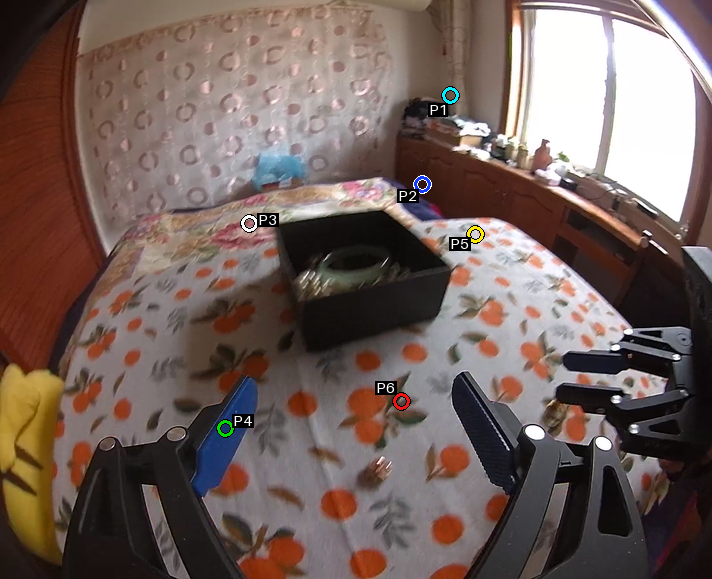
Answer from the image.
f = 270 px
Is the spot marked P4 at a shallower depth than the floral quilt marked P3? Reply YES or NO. YES
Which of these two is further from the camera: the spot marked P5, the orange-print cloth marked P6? The spot marked P5
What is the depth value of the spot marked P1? About 159.5 cm
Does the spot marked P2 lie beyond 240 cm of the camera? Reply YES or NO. NO
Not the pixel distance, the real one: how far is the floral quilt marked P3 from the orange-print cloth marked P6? About 107.7 cm
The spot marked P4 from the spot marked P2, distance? About 212.6 cm
